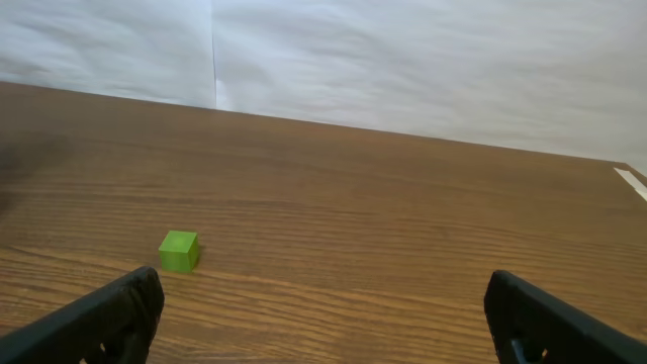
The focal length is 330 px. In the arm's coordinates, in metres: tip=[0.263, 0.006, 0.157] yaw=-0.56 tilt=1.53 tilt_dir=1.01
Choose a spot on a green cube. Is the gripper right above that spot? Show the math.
Green cube: pixel (179, 251)
Going straight down, the gripper lands: below the image
Gap right in the image: about -0.119 m
Gap up in the image: about 0.153 m
Image right, in the arm's axes = (cos(yaw), sin(yaw)) = (cos(-0.56), sin(-0.56)) = (0.847, -0.531)
Image up, in the arm's axes = (-sin(yaw), cos(yaw)) = (0.531, 0.847)
Move = gap right * image right + gap up * image up = -0.119 * (0.847, -0.531) + 0.153 * (0.531, 0.847) = (-0.020, 0.193) m
Target = tip + move = (0.263, 0.006) + (-0.020, 0.193) = (0.243, 0.199) m
Length of the move = sqrt((-0.020)^2 + 0.193^2) = 0.194 m
Lined up (within 0.02 m)? 0.194 >= 0.02, so no
